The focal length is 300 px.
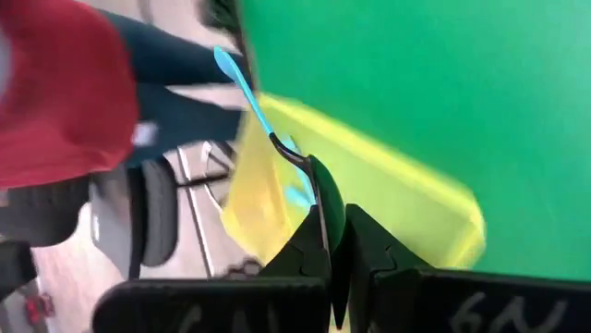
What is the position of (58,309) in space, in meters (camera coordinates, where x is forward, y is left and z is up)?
(3.494, 2.831, -1.657)

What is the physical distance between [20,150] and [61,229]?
703 millimetres

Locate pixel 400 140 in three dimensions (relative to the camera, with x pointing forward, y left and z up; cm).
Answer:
(31.3, -10.5, 2.9)

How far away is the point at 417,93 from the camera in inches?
11.60

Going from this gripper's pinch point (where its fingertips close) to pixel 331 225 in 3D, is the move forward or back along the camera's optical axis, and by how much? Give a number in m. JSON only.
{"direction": "back", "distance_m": 0.020}

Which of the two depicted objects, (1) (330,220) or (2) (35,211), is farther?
(2) (35,211)

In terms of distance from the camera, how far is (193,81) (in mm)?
806

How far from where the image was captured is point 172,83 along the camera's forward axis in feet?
2.495

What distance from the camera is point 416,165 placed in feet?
1.004

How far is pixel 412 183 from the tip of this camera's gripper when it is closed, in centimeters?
22.6

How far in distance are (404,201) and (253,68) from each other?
0.267 m

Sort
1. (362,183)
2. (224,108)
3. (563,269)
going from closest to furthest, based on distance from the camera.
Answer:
1. (563,269)
2. (362,183)
3. (224,108)

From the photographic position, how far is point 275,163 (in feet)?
1.324

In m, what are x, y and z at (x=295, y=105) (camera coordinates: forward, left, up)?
(0.388, 0.006, 0.080)

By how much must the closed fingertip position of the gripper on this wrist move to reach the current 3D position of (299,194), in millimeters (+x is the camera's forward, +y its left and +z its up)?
(283, 10, -16)

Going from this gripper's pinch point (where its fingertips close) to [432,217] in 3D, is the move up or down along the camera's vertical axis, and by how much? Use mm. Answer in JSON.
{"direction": "down", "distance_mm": 31}

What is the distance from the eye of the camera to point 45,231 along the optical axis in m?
1.017

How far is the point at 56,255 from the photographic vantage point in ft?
10.518

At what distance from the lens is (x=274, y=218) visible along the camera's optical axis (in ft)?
1.371

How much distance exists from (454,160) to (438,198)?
4.0 cm

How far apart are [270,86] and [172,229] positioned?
75.5 cm

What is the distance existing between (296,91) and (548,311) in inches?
14.44

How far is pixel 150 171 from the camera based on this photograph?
0.922 meters

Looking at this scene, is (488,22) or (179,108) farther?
(179,108)

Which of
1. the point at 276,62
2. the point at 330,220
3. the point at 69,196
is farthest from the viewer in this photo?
the point at 69,196

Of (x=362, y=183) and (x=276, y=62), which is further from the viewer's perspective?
(x=276, y=62)

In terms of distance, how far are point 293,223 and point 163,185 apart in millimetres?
656
